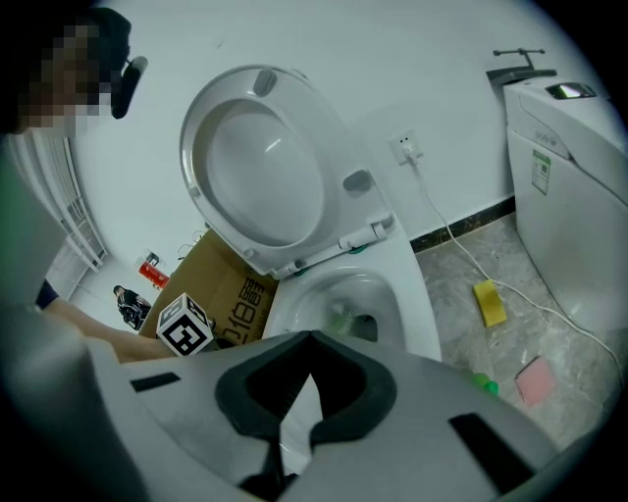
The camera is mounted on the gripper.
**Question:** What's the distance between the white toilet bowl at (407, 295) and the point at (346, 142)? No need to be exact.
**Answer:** approx 9 inches

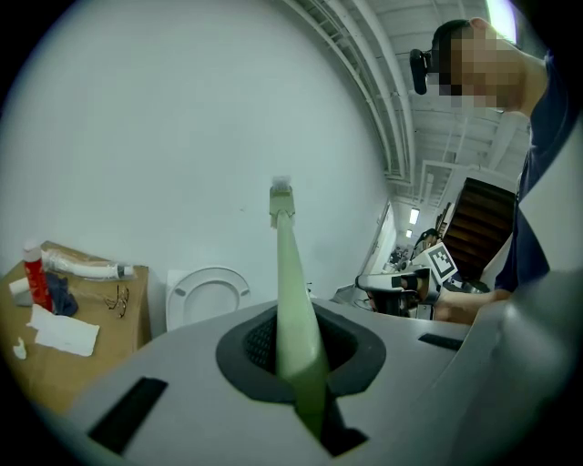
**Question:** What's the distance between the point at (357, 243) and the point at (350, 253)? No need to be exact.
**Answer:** approx 9 inches

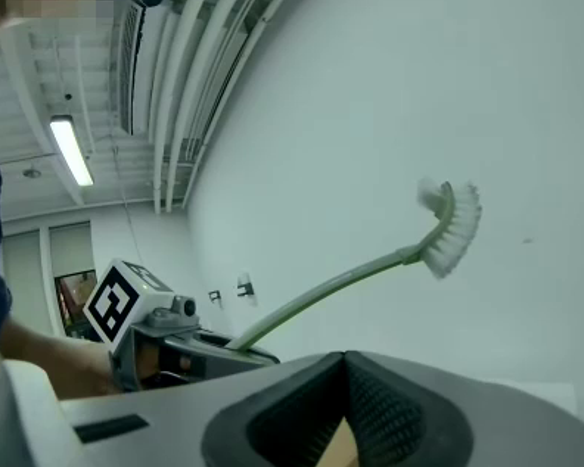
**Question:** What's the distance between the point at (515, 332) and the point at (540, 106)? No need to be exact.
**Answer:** approx 22 inches

